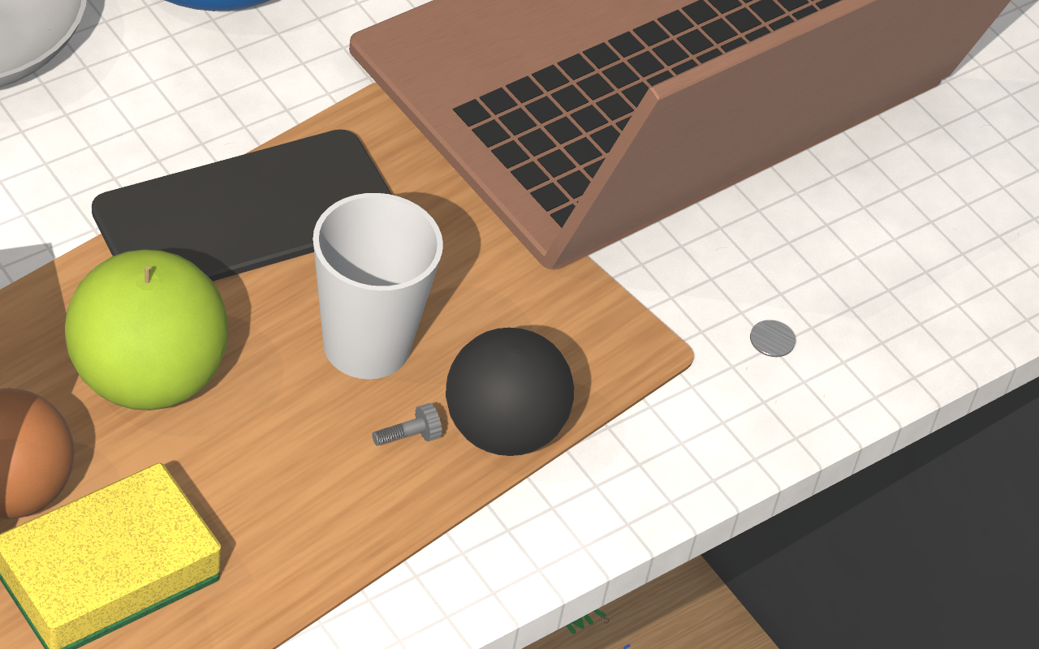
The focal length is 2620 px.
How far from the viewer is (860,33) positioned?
4.572 feet

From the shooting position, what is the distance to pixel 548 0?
158.3cm

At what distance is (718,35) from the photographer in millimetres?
1579

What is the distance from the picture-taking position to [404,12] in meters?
1.56

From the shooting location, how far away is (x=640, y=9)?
158.7 cm

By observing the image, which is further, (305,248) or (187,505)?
(305,248)

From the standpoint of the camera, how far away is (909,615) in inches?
85.83

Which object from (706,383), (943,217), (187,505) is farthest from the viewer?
(943,217)

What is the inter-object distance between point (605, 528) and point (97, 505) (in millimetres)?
262

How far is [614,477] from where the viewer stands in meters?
1.38

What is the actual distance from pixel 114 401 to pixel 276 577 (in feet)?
0.41

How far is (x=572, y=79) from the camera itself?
5.058ft

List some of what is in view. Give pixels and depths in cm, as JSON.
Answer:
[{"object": "bolt", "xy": [420, 424], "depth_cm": 136.5}, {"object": "laptop", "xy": [691, 131], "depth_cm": 137.2}]

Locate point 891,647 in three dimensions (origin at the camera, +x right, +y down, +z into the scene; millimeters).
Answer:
(316, 275, 2224)

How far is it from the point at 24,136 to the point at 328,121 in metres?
0.17

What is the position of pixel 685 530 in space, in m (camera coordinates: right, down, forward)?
(0.086, 0.107, 1.360)

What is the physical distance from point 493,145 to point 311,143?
0.342 ft

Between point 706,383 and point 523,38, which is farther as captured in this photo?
point 523,38
